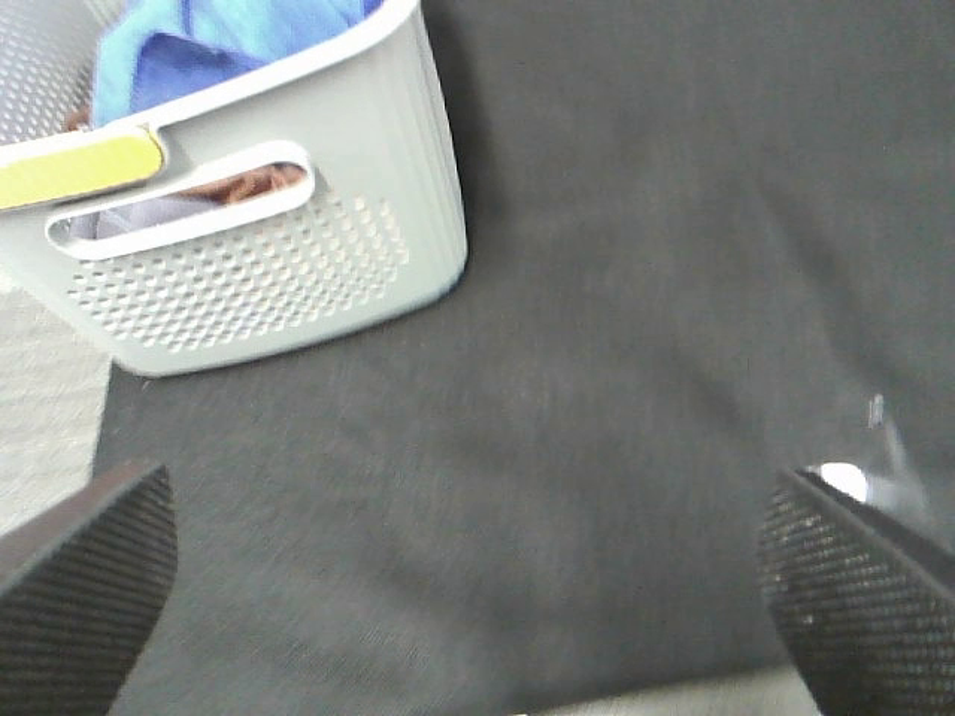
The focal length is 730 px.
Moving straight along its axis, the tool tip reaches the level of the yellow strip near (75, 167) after 20.2 centimetres.
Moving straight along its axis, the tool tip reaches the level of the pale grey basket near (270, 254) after 26.7 centimetres.
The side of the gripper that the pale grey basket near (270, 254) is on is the left.
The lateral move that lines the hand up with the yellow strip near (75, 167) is 15.7 centimetres to the left.
